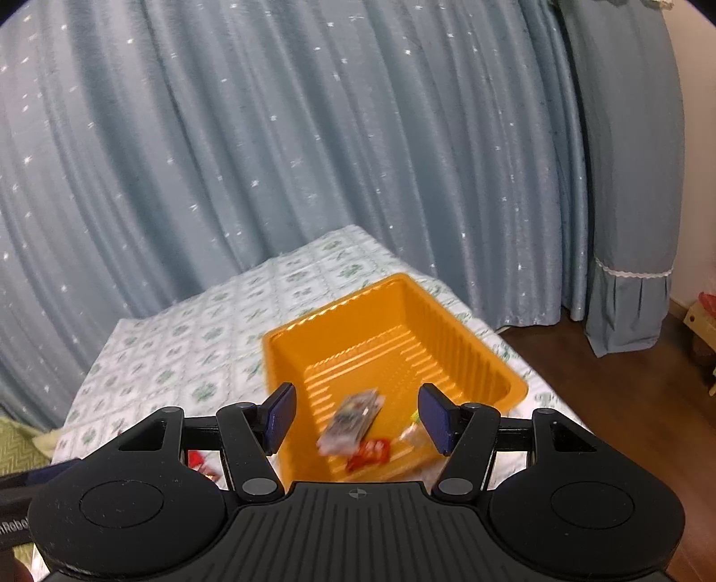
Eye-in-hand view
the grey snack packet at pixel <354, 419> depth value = 32.1 cm
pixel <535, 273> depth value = 122.6 cm
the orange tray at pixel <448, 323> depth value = 34.1 cm
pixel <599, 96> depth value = 65.1 cm
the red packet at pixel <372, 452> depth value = 29.6 cm
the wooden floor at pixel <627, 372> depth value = 100.6 cm
